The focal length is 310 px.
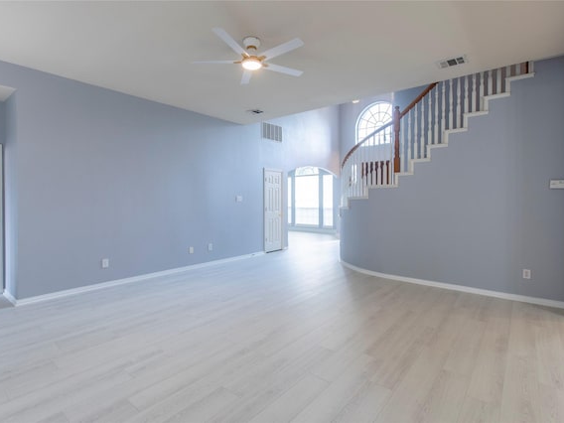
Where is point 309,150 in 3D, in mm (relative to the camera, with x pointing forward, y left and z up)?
(9310, -817, 1847)

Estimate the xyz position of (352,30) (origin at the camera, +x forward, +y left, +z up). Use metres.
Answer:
(3.02, -0.68, 1.77)

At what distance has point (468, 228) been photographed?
4.37 meters

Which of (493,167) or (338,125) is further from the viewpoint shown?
(338,125)

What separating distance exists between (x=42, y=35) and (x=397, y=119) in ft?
16.0

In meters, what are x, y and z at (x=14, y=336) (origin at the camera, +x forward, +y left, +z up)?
(2.96, 2.65, -1.23)

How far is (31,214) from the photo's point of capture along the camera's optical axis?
3869 millimetres

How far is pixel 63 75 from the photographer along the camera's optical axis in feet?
13.3

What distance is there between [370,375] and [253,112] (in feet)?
16.0

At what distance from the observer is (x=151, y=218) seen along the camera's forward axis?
5.14 metres

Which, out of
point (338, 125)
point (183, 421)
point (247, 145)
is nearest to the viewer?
point (183, 421)

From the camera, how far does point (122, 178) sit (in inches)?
188

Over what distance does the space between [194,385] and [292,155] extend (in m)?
7.00

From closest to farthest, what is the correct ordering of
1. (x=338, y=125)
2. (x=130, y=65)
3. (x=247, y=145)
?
(x=130, y=65)
(x=247, y=145)
(x=338, y=125)

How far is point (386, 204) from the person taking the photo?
5.17 m

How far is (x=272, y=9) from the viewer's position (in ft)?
8.74

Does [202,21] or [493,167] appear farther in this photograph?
[493,167]

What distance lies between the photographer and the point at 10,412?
74.1 inches

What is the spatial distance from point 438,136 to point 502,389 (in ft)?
12.0

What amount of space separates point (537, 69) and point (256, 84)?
355cm

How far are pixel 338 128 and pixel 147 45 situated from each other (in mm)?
8661

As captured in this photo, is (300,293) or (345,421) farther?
(300,293)

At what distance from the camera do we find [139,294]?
4.27 meters
